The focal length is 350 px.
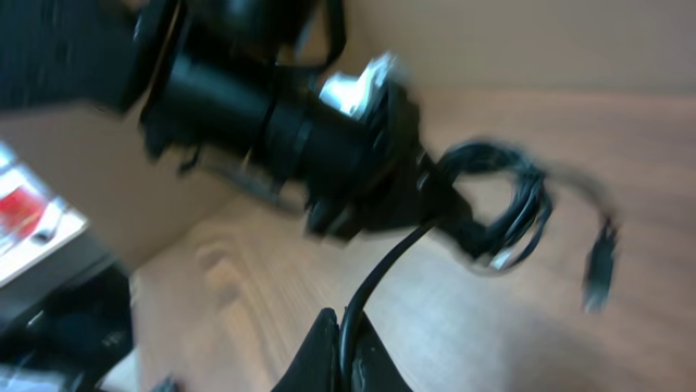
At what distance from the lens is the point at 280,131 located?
174 millimetres

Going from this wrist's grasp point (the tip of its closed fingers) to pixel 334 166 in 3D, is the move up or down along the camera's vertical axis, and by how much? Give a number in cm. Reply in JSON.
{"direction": "up", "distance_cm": 5.0}

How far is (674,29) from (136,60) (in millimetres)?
601

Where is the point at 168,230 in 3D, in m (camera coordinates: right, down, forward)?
(-0.386, 0.077, 0.769)

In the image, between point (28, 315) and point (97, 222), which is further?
point (28, 315)

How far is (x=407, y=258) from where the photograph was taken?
0.455 metres

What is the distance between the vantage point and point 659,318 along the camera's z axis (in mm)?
288

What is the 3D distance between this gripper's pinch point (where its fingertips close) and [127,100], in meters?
0.126

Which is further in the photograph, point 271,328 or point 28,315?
point 28,315

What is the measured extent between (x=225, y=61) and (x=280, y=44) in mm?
27

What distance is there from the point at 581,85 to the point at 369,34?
1.681 feet

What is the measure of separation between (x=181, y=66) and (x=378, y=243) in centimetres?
38.4

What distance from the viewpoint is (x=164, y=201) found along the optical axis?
2.447ft

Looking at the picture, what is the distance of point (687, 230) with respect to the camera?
331mm

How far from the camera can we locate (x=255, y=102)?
16.8 cm

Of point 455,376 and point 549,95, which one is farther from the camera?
point 549,95

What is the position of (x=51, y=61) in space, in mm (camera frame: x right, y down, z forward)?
(-110, -50, 131)

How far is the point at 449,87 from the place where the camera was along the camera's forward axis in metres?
0.782

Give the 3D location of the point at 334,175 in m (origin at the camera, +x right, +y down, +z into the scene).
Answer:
(-0.005, -0.010, 0.184)

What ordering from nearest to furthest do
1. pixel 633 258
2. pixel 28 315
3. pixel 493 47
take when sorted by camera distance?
pixel 633 258 < pixel 493 47 < pixel 28 315

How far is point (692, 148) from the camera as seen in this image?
397 mm

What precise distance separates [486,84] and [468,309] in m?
0.512

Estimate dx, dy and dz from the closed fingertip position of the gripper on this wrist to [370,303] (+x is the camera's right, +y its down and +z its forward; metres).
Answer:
(0.031, 0.096, 0.331)

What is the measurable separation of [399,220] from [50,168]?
694 mm

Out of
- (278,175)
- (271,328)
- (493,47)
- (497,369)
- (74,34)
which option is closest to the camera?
(74,34)

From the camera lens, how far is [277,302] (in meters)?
0.497

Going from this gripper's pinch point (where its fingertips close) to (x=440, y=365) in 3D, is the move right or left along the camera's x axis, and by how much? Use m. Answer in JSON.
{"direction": "right", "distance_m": 0.092}
